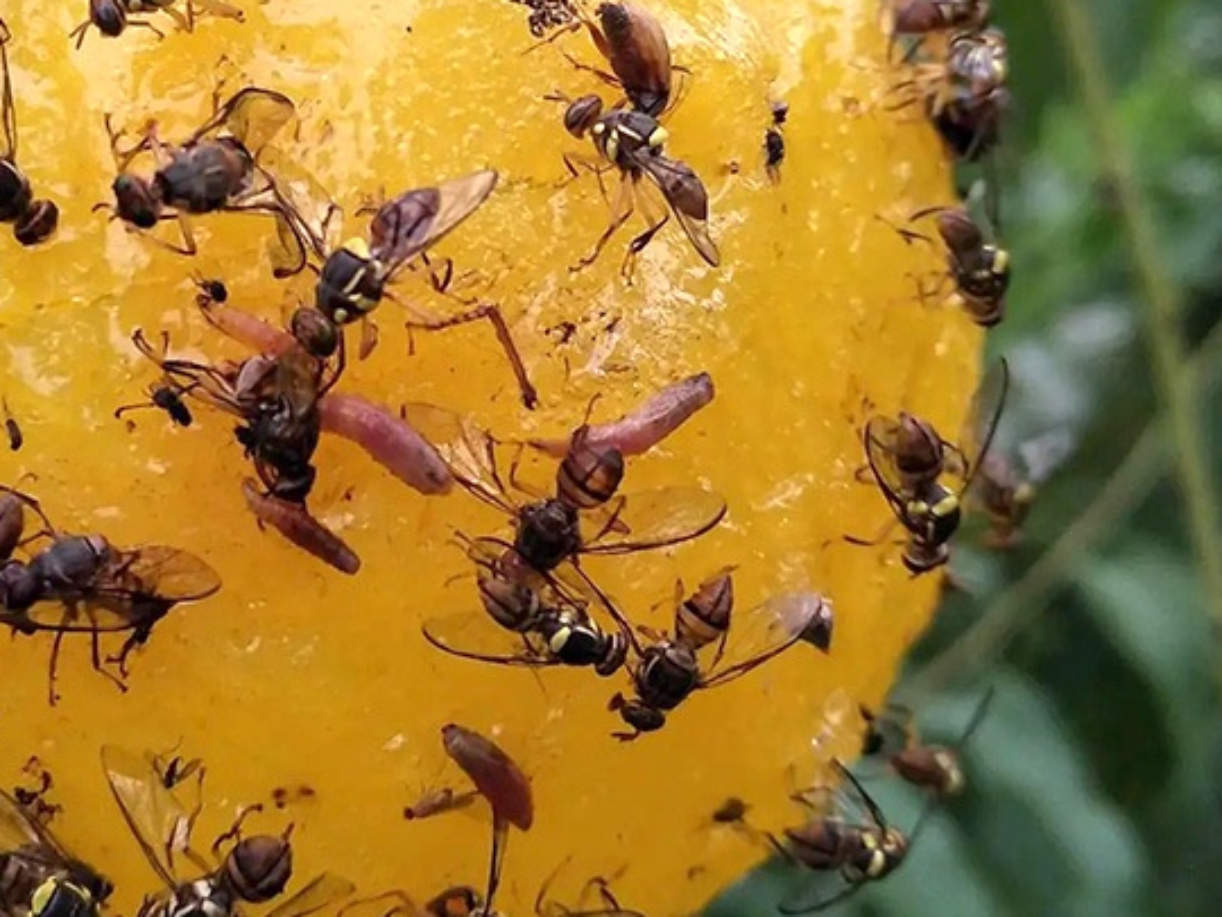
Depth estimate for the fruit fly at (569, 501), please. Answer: 12 cm
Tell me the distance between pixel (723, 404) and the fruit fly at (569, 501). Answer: 1 cm
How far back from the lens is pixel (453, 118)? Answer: 12 cm
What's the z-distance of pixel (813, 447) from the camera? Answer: 12 cm
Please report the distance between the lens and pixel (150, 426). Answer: 12 cm
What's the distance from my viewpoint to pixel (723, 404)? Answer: 12 cm
